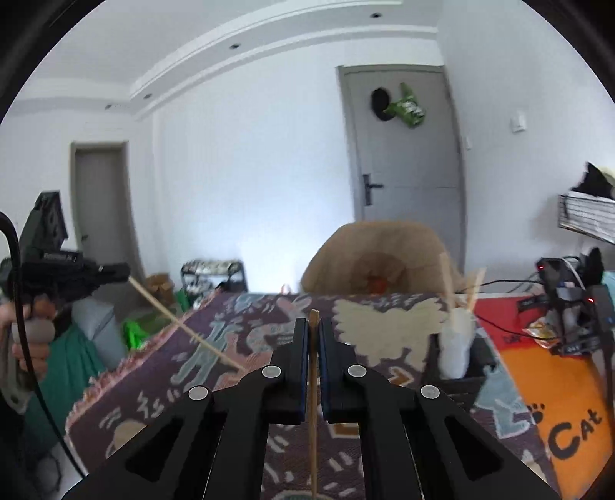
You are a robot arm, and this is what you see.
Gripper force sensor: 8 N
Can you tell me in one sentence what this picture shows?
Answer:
A room with white walls and grey doors, seen over a table with a patterned cloth, where a black gripper holds a thin wooden stick and another device on the left holds a similar one.
Estimate the distance from the camera to the patterned cloth at <160, 392>. Give it in cm. Digits only.
Answer:
29.5
What's the distance from my viewpoint to the tan beanbag chair at <384, 257> (cm)? Digits only.
Answer:
76.7
Is the camera closer to the grey door at <407, 145> than to the white cup at <457, 345>?
Answer:
no
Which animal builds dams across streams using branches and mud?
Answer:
The beaver
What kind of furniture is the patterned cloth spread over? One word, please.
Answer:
Table
Under 400 centimetres from the camera, the surface at <258, 113>?
Answer:
yes
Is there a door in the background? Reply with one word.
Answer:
Yes
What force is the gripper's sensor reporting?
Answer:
8 N
